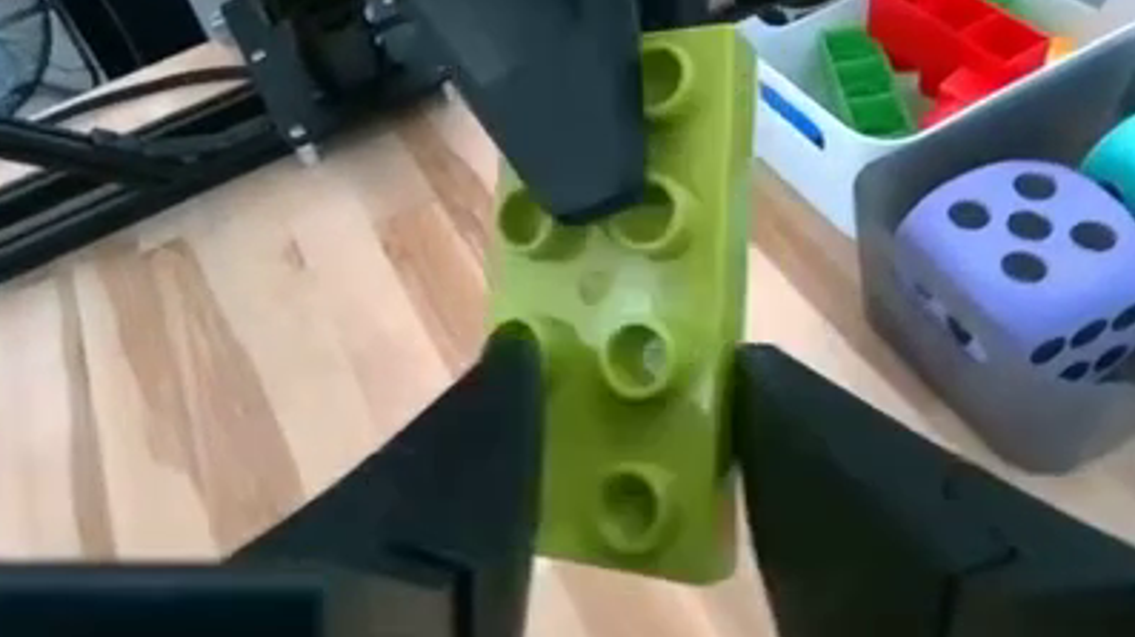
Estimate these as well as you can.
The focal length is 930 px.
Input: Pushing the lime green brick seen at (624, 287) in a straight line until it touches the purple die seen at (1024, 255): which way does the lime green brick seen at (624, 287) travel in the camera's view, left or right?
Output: Right.
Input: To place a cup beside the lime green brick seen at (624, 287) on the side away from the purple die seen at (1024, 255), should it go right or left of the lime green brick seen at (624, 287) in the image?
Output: Left.
